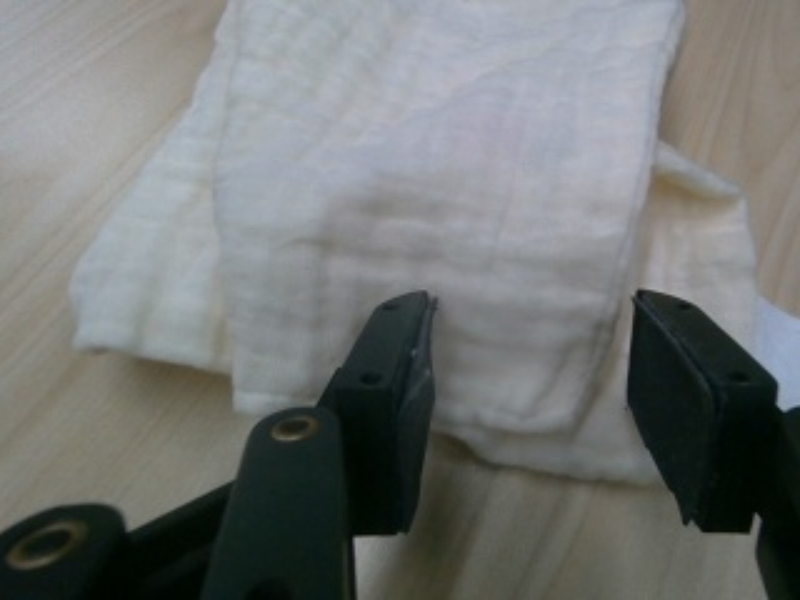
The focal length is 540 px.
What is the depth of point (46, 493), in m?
0.110
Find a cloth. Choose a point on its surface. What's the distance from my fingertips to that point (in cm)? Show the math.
Where the fingertips would meet: pixel (526, 336), depth ≈ 11.4 cm
Cloth: pixel (478, 173), depth ≈ 12.9 cm
Ahead = object depth − fingertip depth = 12.9 − 11.4 = 1.5 cm
Right of the fingertips ≈ -1.0 cm
Down from the fingertips ≈ -3.7 cm
Straight-line distance = √(ahead² + right² + down²) = √(1.5² + (-1.0)² + (-3.7)²) = 4.1 cm
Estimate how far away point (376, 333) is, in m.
0.085
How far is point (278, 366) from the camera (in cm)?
10.0
